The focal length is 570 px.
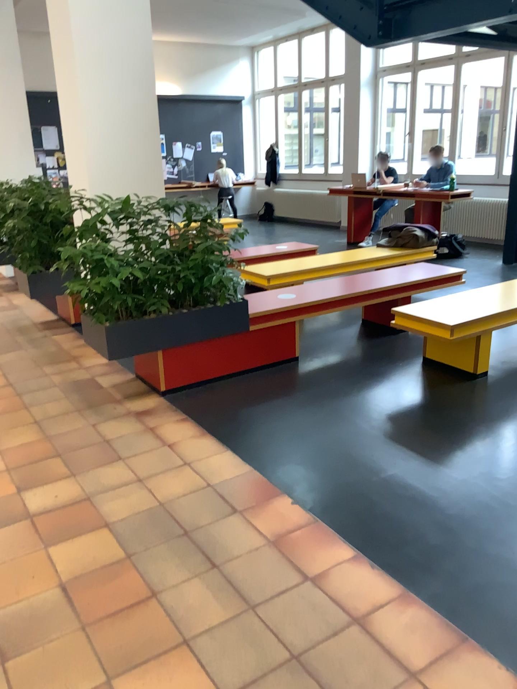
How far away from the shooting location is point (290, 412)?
3398 millimetres

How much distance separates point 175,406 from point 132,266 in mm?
893

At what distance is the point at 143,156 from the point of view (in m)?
4.27

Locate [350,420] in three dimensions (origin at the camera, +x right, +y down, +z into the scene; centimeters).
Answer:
(53, 48, 328)

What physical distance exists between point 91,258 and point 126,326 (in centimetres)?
45

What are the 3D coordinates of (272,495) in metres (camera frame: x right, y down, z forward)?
(0.07, 0.71, 2.58)

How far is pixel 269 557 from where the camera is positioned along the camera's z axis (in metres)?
2.17

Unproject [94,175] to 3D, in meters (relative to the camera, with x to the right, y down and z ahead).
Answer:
(-1.17, -1.16, 4.11)

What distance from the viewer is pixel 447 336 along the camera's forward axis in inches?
145

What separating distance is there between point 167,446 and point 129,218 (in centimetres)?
144

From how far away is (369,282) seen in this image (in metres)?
4.62

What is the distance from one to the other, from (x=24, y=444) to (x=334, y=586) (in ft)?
6.25

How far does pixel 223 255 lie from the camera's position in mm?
3709

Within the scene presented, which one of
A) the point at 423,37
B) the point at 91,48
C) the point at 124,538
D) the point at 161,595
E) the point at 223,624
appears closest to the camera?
the point at 223,624

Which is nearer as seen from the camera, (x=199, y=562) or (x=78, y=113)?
(x=199, y=562)

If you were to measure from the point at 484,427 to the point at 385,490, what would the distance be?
2.94 ft

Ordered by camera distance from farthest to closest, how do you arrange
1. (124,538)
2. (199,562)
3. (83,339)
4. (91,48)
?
1. (83,339)
2. (91,48)
3. (124,538)
4. (199,562)

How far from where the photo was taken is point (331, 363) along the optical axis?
4164 millimetres

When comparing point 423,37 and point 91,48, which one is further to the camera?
point 91,48

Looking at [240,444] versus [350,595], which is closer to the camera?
[350,595]

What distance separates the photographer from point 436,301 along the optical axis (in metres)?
4.06

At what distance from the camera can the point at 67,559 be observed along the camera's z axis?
2.19m

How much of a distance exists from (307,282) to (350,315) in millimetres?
429
